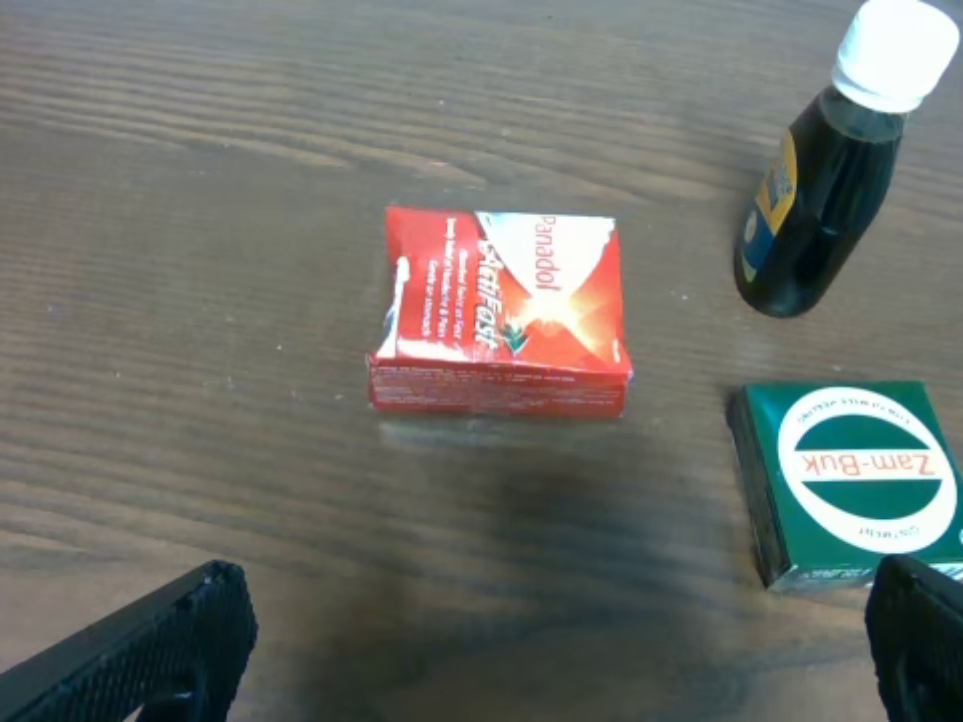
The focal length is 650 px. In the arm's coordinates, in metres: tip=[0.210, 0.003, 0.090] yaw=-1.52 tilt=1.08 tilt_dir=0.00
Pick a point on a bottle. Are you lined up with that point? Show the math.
Bottle: pixel (823, 191)
Where the gripper would land if lowered straight down: (503, 702)
Offset right in the picture: about 0.100 m
Offset up in the picture: about 0.147 m
Picture right, in the arm's axes = (cos(yaw), sin(yaw)) = (cos(-1.52), sin(-1.52)) = (0.051, -0.999)
Picture up, in the arm's axes = (-sin(yaw), cos(yaw)) = (0.999, 0.051)
Move = offset right * picture right + offset up * picture up = 0.100 * (0.051, -0.999) + 0.147 * (0.999, 0.051) = (0.152, -0.092) m
New position = tip + move = (0.210, 0.003) + (0.152, -0.092) = (0.362, -0.089) m
Distance to move = sqrt(0.152^2 + (-0.092)^2) = 0.178 m
Lined up (within 0.02 m)? 0.178 >= 0.02, so no
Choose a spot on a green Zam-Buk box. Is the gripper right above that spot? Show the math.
Green Zam-Buk box: pixel (857, 498)
Where the gripper would land if lowered straight down: (503, 702)
Offset right in the picture: about 0.104 m
Offset up in the picture: about 0.054 m
Picture right, in the arm's axes = (cos(yaw), sin(yaw)) = (cos(-1.52), sin(-1.52)) = (0.051, -0.999)
Picture up, in the arm's axes = (-sin(yaw), cos(yaw)) = (0.999, 0.051)
Move = offset right * picture right + offset up * picture up = 0.104 * (0.051, -0.999) + 0.054 * (0.999, 0.051) = (0.059, -0.101) m
New position = tip + move = (0.210, 0.003) + (0.059, -0.101) = (0.269, -0.098) m
Distance to move = sqrt(0.059^2 + (-0.101)^2) = 0.117 m
Lined up (within 0.02 m)? 0.117 >= 0.02, so no
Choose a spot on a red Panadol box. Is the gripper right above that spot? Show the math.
Red Panadol box: pixel (506, 313)
Where the gripper would land if lowered straight down: (503, 702)
Offset right in the picture: about -0.004 m
Offset up in the picture: about 0.110 m
Picture right, in the arm's axes = (cos(yaw), sin(yaw)) = (cos(-1.52), sin(-1.52)) = (0.051, -0.999)
Picture up, in the arm's axes = (-sin(yaw), cos(yaw)) = (0.999, 0.051)
Move = offset right * picture right + offset up * picture up = -0.004 * (0.051, -0.999) + 0.110 * (0.999, 0.051) = (0.110, 0.010) m
New position = tip + move = (0.210, 0.003) + (0.110, 0.010) = (0.320, 0.013) m
Distance to move = sqrt(0.110^2 + 0.010^2) = 0.110 m
Lined up (within 0.02 m)? 0.110 >= 0.02, so no
